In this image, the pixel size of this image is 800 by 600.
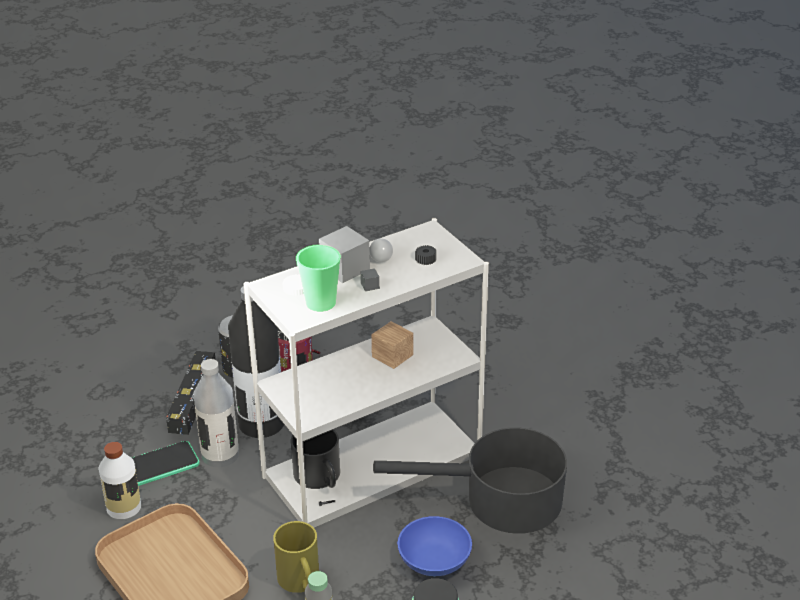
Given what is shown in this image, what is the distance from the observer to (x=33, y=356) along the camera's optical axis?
8.806 feet

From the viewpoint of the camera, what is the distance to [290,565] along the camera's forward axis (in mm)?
2134

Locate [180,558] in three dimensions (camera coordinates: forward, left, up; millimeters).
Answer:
(2230, 370, -436)

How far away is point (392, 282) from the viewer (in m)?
2.141

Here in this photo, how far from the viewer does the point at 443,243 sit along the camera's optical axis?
2232 millimetres

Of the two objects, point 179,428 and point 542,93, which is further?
point 542,93

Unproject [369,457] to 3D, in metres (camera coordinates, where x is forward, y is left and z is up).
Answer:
(2.407, 0.056, -0.287)

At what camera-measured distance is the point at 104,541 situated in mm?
2245

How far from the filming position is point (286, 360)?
2.558 meters

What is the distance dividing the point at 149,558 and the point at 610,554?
0.779 m

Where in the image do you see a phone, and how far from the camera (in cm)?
[164, 462], 241.4 cm

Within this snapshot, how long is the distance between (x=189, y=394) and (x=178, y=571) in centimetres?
41.7

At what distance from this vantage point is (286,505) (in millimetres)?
2333

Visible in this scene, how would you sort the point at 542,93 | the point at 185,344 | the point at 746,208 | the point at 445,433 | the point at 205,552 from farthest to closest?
1. the point at 542,93
2. the point at 746,208
3. the point at 185,344
4. the point at 445,433
5. the point at 205,552

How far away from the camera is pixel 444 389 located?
2.588 meters

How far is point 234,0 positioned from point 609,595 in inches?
101.35

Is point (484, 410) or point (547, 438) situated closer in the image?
point (547, 438)

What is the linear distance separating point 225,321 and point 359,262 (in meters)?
0.535

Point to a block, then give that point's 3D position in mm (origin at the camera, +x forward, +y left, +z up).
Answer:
(392, 344), at (2259, 13, -76)
